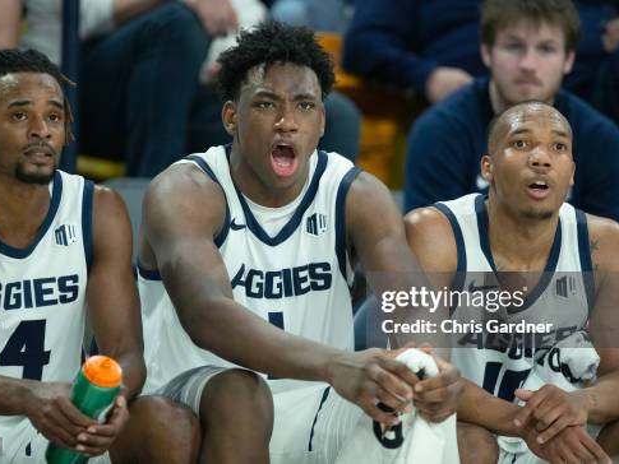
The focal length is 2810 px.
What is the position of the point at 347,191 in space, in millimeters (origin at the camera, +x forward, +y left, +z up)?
(8696, -118, 124)

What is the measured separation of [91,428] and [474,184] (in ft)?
12.4

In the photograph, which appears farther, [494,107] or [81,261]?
[494,107]

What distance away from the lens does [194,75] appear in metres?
11.6

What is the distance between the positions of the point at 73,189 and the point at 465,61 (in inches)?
176

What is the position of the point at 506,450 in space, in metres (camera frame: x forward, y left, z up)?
(8.22, -0.57, -0.64)

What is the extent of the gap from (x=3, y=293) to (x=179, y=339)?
70 cm

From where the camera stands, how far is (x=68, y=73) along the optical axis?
11.1 m

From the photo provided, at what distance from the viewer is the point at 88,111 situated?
11.9m

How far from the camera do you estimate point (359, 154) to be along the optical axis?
12.9m

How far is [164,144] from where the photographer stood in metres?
11.5

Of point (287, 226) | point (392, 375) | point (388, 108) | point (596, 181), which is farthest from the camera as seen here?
point (388, 108)

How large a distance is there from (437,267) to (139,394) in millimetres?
1076

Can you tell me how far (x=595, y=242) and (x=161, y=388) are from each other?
144cm

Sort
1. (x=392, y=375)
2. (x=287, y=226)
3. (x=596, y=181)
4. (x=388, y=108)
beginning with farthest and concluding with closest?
(x=388, y=108) → (x=596, y=181) → (x=287, y=226) → (x=392, y=375)

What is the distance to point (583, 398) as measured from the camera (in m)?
8.01

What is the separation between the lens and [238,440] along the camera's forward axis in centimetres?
747

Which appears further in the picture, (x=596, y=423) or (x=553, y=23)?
(x=553, y=23)

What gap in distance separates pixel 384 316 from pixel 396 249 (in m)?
0.21

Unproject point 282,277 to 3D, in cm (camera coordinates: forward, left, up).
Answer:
(855, 8, -14)

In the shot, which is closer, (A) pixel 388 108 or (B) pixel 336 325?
(B) pixel 336 325

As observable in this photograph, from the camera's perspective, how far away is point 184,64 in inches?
451

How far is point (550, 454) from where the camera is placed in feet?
25.7
